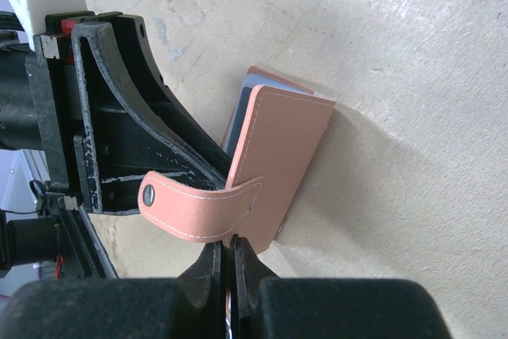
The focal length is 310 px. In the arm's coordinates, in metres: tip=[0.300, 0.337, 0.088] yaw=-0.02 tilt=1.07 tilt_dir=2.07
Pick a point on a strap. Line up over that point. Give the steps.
Strap: at (201, 212)
Spot straight below the gripper: (304, 238)
Gap right in the image ≈ 0.016 m, ignoring height (the point only appears left of the landing spot because of the viewpoint)
Gap up in the image ≈ 0.017 m
Image right, in the arm's axes = (cos(yaw), sin(yaw)) = (cos(-0.02), sin(-0.02)) = (1.000, -0.020)
Image up, in the arm's axes = (-sin(yaw), cos(yaw)) = (0.020, 1.000)
Move = gap right * image right + gap up * image up = 0.016 * (1.000, -0.020) + 0.017 * (0.020, 1.000) = (0.016, 0.017) m
Target = tip + move = (0.300, 0.337) + (0.016, 0.017) = (0.316, 0.354) m
Distance to move = sqrt(0.016^2 + 0.017^2) = 0.023 m
Lined up to begin with (within 0.02 m)? 0.023 >= 0.02, so no
